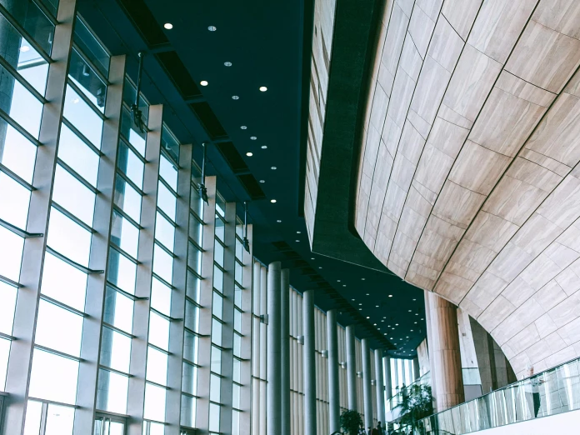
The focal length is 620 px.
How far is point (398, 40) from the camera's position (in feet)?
35.3

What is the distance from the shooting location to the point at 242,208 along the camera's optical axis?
91.9ft

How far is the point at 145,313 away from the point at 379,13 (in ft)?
36.8

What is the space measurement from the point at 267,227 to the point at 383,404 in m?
29.9

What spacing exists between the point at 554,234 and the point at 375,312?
111 feet

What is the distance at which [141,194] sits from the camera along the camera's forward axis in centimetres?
1956

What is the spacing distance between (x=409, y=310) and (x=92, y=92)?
105 feet

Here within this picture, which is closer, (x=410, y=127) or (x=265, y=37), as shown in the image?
(x=410, y=127)

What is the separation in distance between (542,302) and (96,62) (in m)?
13.1

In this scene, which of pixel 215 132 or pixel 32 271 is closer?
pixel 32 271

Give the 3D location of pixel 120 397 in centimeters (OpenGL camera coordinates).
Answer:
(-487, -518, -1768)

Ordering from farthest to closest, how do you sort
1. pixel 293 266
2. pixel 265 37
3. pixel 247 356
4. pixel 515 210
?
pixel 293 266, pixel 247 356, pixel 265 37, pixel 515 210

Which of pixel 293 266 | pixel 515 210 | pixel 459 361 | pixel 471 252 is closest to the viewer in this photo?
pixel 515 210

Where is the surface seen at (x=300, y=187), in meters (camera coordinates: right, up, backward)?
(0.42, 1.20, -25.22)

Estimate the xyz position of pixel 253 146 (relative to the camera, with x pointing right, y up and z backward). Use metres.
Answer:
(-1.30, 2.56, -22.20)

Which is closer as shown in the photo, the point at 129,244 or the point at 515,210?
the point at 515,210

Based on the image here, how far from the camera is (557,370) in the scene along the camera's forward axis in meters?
8.53

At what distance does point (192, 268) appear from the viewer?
77.7 ft

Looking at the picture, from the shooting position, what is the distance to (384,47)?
38.2ft

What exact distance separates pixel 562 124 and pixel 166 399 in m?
15.6

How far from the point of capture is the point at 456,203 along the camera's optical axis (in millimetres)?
12201

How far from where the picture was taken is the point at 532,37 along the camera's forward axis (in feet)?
26.9

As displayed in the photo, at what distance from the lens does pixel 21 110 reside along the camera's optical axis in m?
13.7
